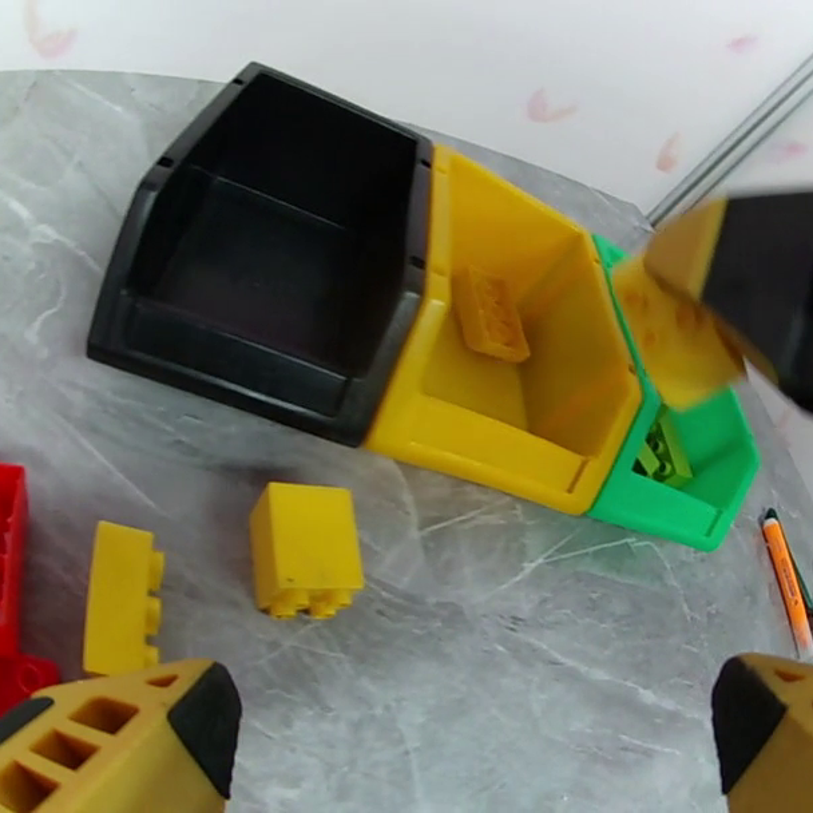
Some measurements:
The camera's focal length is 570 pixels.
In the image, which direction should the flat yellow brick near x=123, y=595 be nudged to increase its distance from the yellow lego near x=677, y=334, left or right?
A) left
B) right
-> A
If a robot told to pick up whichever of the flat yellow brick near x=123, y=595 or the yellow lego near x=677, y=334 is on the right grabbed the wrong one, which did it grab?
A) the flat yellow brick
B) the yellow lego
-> A
